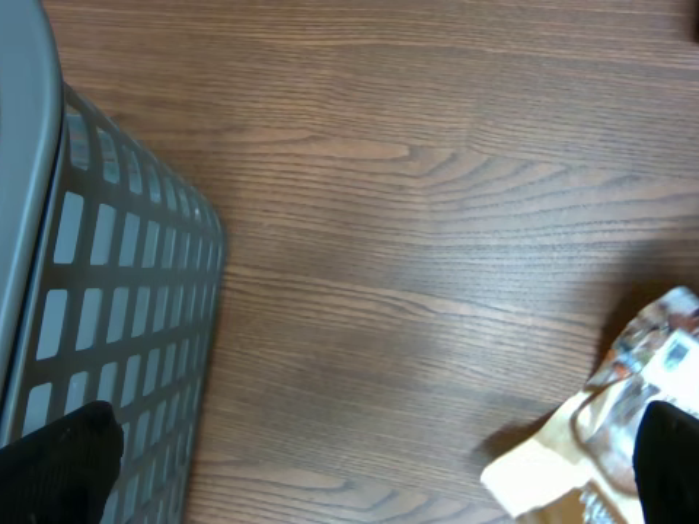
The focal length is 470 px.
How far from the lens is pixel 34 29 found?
0.478 feet

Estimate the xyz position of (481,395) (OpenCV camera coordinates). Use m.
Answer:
(0.108, 0.109, 0.384)

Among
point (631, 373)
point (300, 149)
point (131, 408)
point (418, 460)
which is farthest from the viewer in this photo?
point (300, 149)

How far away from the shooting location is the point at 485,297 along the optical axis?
0.388m

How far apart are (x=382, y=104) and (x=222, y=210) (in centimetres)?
16.8

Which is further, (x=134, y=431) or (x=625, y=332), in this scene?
(x=625, y=332)

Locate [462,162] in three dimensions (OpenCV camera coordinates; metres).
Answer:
(0.095, -0.084, 0.397)

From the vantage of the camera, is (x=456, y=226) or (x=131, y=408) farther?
(x=456, y=226)

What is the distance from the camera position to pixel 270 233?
0.413 meters

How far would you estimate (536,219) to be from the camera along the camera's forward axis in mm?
387

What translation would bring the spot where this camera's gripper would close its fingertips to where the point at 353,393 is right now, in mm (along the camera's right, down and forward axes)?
(3, 76, 302)

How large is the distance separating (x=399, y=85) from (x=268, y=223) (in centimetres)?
16.5

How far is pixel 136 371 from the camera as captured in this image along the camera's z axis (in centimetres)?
25.2

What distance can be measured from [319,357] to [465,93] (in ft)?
0.838

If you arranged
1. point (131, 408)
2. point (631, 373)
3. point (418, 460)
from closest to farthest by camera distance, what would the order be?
point (131, 408) → point (631, 373) → point (418, 460)

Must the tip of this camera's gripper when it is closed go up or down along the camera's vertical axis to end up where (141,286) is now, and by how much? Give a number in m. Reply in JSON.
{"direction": "up", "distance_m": 0.022}

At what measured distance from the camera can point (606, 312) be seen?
1.233 ft

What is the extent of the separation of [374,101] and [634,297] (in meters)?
0.268

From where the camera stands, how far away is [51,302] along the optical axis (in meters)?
0.171

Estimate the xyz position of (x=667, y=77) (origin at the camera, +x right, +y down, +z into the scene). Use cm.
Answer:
(26.0, -15.1, 38.0)

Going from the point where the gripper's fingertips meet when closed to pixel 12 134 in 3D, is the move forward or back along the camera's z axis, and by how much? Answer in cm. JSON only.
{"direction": "forward", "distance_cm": 4.5}

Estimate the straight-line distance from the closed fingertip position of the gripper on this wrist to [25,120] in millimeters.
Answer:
131

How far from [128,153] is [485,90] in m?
0.295

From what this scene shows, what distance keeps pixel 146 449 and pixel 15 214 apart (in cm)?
19.2

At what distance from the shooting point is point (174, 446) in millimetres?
334

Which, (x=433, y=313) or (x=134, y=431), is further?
(x=433, y=313)

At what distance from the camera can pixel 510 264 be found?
15.23 inches
